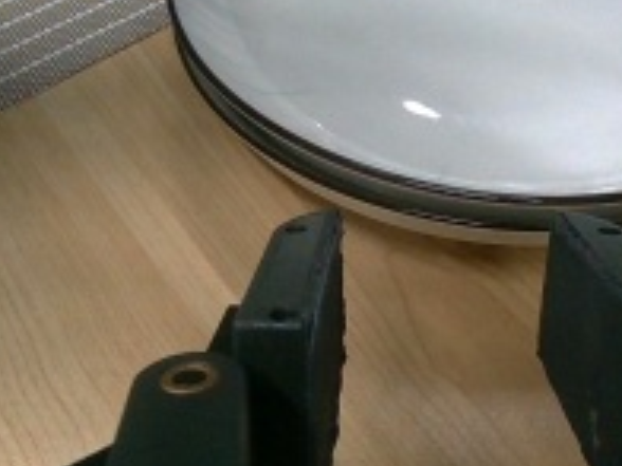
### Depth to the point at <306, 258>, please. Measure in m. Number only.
0.088

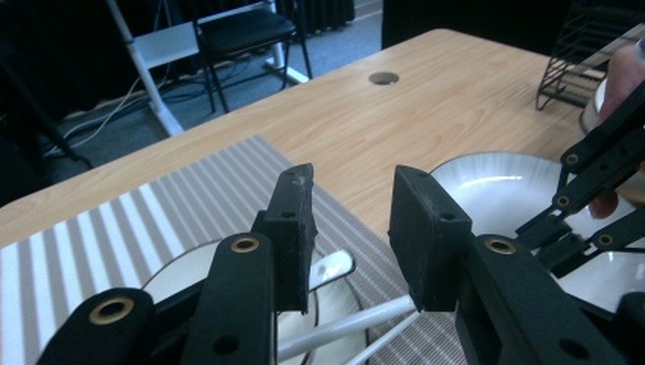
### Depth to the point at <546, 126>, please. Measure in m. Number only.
0.416

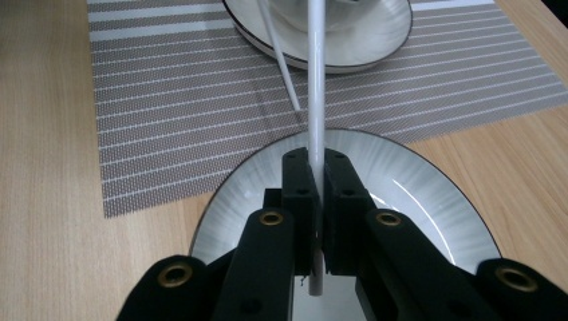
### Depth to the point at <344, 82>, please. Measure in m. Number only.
0.261

